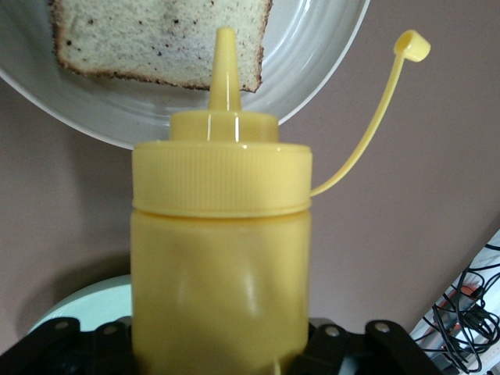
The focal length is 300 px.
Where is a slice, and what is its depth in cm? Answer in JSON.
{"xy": [151, 41], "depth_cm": 15.6}
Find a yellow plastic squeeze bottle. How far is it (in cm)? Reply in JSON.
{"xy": [221, 228], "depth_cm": 7.1}
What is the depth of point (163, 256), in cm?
7.6
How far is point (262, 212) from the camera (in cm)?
7.4
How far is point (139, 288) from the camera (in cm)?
8.5
